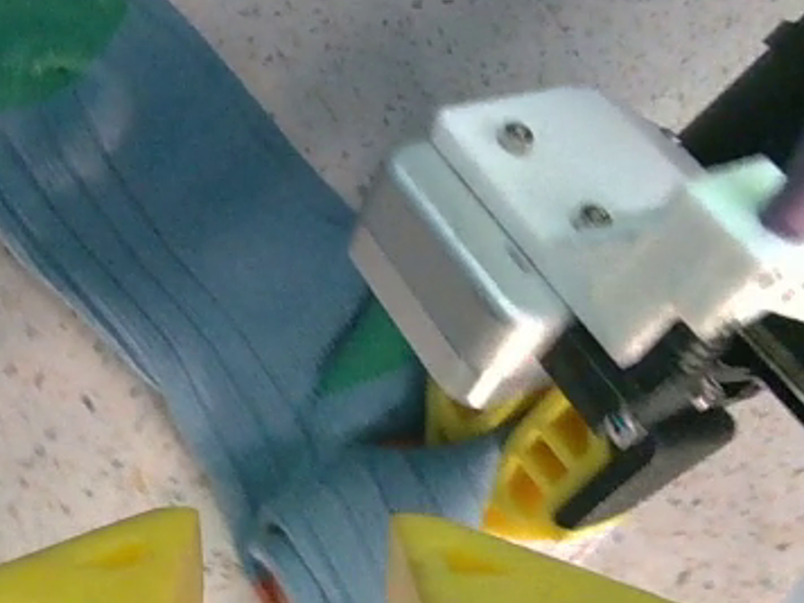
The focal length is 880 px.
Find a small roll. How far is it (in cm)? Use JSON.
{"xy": [330, 572], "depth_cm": 21.7}
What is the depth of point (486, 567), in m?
0.08
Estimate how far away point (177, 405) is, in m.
0.24
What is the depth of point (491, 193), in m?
0.14
